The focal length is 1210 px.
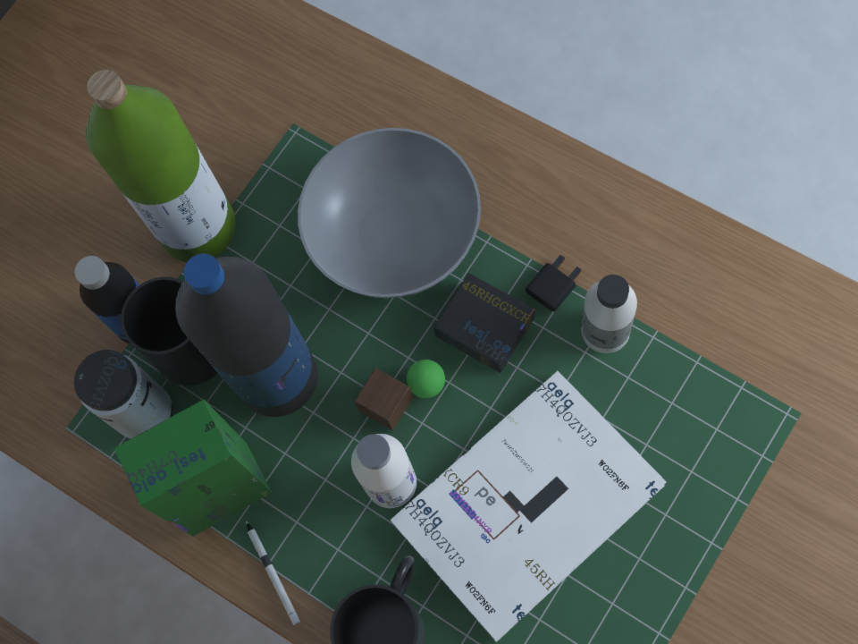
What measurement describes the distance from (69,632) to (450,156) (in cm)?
110.6

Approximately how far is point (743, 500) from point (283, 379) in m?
0.470

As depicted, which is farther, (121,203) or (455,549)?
(121,203)

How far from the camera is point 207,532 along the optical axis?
4.063ft

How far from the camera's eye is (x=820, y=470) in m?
1.210

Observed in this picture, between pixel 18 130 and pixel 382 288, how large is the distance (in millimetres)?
485

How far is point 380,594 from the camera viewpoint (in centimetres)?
118.2

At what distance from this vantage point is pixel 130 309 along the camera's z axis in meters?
1.212

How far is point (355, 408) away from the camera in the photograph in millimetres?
1267

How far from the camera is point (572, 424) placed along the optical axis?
1.223 meters

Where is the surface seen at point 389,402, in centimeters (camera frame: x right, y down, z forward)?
(-4.0, 8.2, 122.3)

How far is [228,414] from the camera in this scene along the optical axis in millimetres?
1276

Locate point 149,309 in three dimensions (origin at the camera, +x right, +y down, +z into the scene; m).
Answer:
(-0.289, -0.013, 1.252)

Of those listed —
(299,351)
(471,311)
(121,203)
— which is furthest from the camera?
(121,203)

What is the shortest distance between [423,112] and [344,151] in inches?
4.73

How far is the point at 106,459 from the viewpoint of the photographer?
1.272 metres

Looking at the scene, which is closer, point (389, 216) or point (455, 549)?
point (455, 549)
